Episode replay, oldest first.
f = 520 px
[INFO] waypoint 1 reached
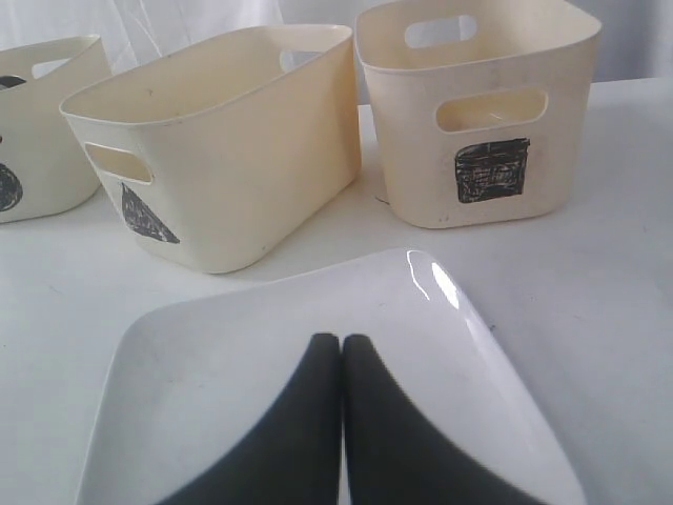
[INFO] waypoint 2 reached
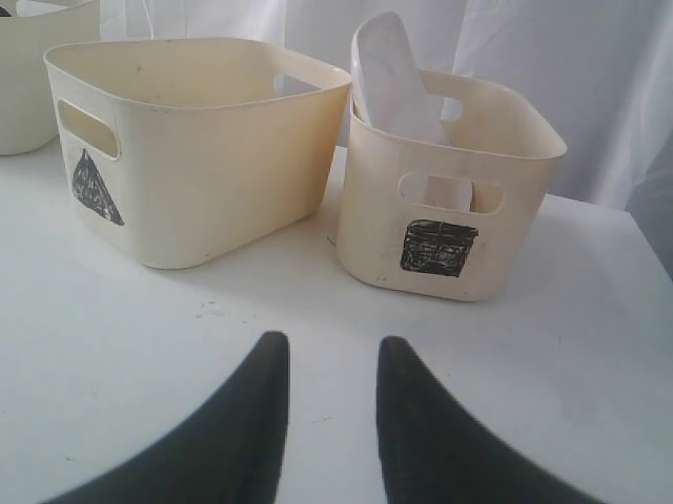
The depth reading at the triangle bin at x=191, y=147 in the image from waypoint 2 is 14.7 in.
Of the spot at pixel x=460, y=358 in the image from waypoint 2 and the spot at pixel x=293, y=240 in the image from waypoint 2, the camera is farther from the spot at pixel x=293, y=240 in the image from waypoint 2.
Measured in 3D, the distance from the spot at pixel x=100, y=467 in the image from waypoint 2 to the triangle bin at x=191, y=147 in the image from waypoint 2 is 8.3 in.
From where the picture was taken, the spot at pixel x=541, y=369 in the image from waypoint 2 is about 15.6 in away.
